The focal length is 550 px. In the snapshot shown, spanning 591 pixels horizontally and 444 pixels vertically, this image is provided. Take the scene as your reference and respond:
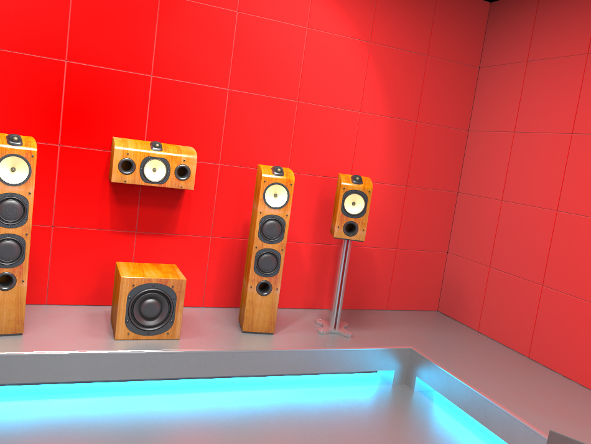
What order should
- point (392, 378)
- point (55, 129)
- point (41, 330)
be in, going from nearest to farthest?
point (41, 330), point (55, 129), point (392, 378)

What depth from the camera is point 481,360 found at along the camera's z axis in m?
3.53

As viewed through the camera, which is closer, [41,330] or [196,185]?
[41,330]

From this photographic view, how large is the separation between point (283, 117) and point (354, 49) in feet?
2.37

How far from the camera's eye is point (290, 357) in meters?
3.27

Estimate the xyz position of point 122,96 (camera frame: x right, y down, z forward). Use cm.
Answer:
(-107, -78, 341)

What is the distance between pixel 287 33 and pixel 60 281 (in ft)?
7.20

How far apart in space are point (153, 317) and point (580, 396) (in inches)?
97.0

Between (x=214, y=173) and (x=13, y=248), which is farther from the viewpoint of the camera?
(x=214, y=173)

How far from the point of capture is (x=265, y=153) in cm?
382

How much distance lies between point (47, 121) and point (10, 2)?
2.23 feet

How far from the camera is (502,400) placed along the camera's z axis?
9.65 ft

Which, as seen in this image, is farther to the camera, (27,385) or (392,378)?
(392,378)

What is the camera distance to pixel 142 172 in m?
3.31

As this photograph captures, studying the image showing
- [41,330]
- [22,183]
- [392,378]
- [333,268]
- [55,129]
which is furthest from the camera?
[333,268]

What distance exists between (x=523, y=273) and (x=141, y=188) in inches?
104

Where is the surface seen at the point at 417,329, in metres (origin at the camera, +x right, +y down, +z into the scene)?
(0.89, 0.78, 4.03)

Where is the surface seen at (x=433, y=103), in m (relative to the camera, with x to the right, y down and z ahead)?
(1.07, -0.92, 4.27)

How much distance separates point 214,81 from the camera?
11.8 ft

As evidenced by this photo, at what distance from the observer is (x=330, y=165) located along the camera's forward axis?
403cm

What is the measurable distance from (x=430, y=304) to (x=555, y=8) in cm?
238

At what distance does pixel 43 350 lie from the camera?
2.77 m

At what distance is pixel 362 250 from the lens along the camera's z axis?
13.9ft
